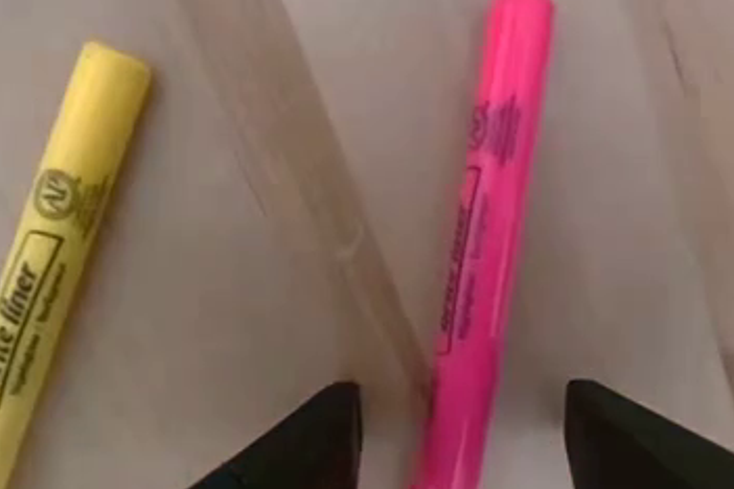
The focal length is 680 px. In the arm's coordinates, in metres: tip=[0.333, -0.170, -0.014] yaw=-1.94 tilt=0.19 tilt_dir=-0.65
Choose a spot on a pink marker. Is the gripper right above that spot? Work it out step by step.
Pink marker: at (467, 314)
Where the gripper would land: (467, 417)
Error right in the picture ≈ -0.002 m
Error up in the picture ≈ 0.020 m
Picture right, in the arm's axes = (cos(yaw), sin(yaw)) = (cos(-1.94), sin(-1.94)) = (-0.361, -0.933)
Picture up, in the arm's axes = (-sin(yaw), cos(yaw)) = (0.933, -0.361)
Move = error right * picture right + error up * picture up = -0.002 * (-0.361, -0.933) + 0.020 * (0.933, -0.361) = (0.019, -0.005) m
Target = tip + move = (0.333, -0.170) + (0.019, -0.005) = (0.352, -0.175) m
Distance to move = sqrt(0.019^2 + (-0.005)^2) = 0.01965 m
Lined up (within 0.02 m)? 0.01965 < 0.02, so yes
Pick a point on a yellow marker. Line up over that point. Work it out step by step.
Yellow marker: at (24, 314)
Where the gripper would land: (467, 417)
Error right in the picture ≈ -0.062 m
Error up in the picture ≈ 0.020 m
Picture right, in the arm's axes = (cos(yaw), sin(yaw)) = (cos(-1.94), sin(-1.94)) = (-0.361, -0.933)
Picture up, in the arm's axes = (-sin(yaw), cos(yaw)) = (0.933, -0.361)
Move = error right * picture right + error up * picture up = -0.062 * (-0.361, -0.933) + 0.020 * (0.933, -0.361) = (0.041, 0.051) m
Target = tip + move = (0.333, -0.170) + (0.041, 0.051) = (0.374, -0.119) m
Distance to move = sqrt(0.041^2 + 0.051^2) = 0.065 m
Lined up already (within 0.02 m)? 0.065 >= 0.02, so no
